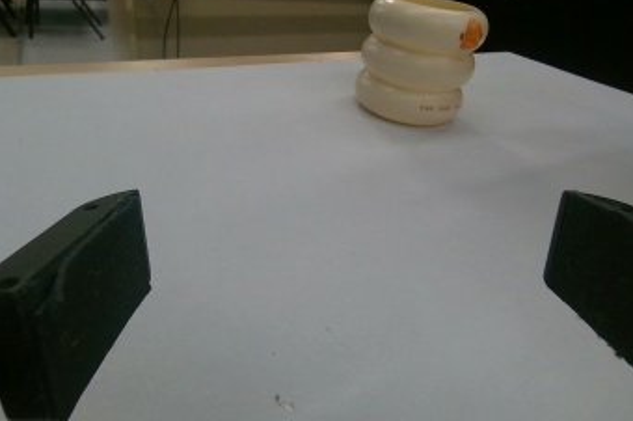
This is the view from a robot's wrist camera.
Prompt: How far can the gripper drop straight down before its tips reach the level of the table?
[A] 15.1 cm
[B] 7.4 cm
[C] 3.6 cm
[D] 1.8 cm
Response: [B] 7.4 cm

